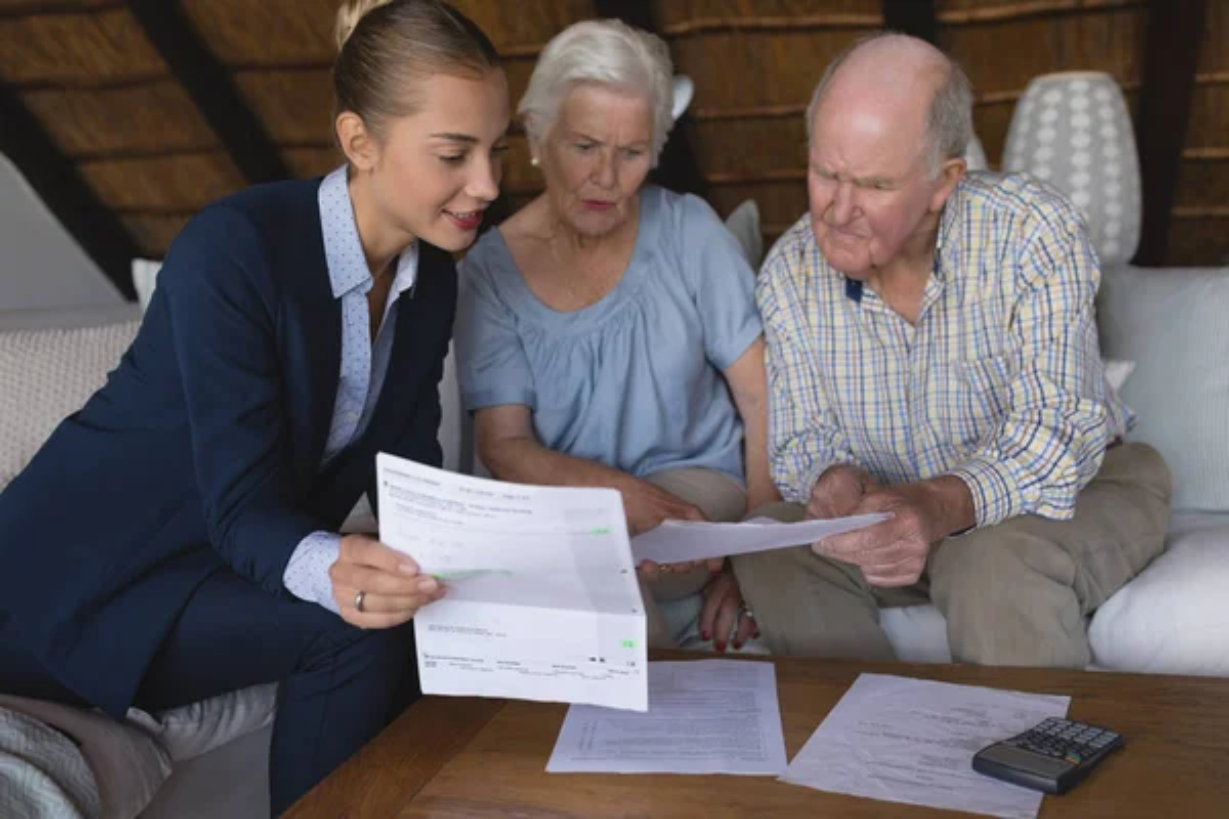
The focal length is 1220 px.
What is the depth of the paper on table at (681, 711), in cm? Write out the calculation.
Opposite edges: (555, 741), (785, 744)
True size ≈ 24.7 cm
Size in pixels = √((785 - 555)² + (744 - 741)²) = 230 px
Distance from the camera = focal length × true size / size in pixels = 1220 × 24.7 / 230 = 131.0 cm
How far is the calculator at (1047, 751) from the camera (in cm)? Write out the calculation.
Opposite edges: (972, 767), (1123, 740)
True size ≈ 14.5 cm
Size in pixels = √((1123 - 972)² + (767 - 740)²) = 153 px
Distance from the camera = focal length × true size / size in pixels = 1220 × 14.5 / 153 = 115.6 cm
